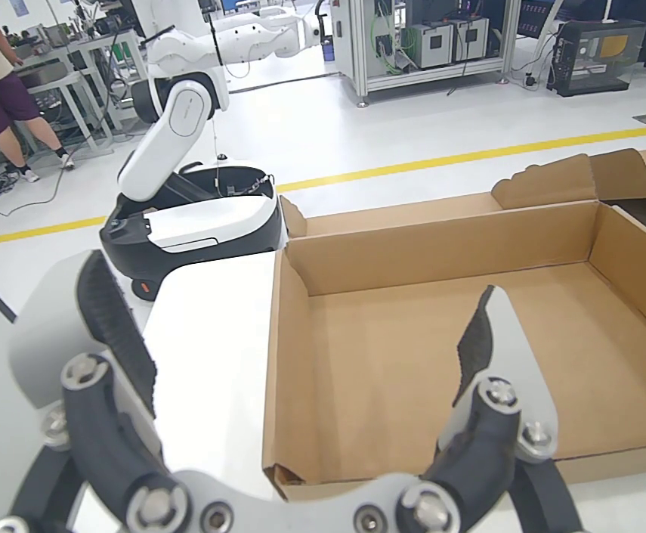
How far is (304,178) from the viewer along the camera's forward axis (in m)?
2.155

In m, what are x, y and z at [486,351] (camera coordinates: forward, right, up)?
(0.102, 0.045, -0.023)

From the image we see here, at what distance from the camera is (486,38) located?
284.7 centimetres

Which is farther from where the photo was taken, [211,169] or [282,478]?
[211,169]

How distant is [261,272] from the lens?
44.0cm

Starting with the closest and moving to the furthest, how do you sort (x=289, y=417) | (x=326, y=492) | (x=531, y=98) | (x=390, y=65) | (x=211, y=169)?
(x=326, y=492) < (x=289, y=417) < (x=211, y=169) < (x=531, y=98) < (x=390, y=65)

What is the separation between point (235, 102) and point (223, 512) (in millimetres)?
3798

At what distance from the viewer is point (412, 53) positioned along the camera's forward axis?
9.487ft

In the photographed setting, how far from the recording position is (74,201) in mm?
2358

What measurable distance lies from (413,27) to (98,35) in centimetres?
268.6

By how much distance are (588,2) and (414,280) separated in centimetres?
338.2

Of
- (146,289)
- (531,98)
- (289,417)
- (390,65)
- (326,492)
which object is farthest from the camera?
(390,65)

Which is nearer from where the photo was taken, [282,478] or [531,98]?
[282,478]

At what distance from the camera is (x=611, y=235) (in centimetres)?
34.7

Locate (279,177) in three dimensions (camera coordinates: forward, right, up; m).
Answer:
(2.201, -0.263, 0.545)

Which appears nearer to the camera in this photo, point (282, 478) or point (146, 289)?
point (282, 478)

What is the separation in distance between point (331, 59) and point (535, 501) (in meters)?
4.534

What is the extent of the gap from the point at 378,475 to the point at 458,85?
3289 mm

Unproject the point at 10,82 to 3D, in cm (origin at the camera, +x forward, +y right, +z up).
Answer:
(220.7, -214.4, 127.4)

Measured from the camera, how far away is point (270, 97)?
10.981 feet

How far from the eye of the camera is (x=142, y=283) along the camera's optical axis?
1391mm

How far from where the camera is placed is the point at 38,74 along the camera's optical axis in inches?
104.26

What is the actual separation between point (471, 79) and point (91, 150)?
336.7 centimetres
